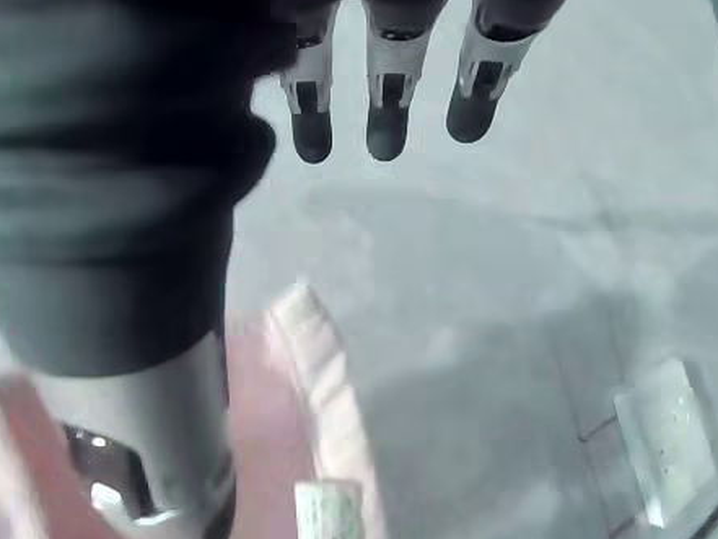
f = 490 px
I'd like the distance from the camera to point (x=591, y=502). 0.289 metres
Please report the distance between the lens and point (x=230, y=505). 0.082 metres
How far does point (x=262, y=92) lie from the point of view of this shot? 0.213 metres
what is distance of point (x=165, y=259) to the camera 0.051 metres
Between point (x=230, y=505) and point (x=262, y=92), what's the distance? 0.178 metres
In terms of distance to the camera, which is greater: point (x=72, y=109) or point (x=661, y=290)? Point (x=661, y=290)
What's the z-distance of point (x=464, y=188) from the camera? 0.278 metres
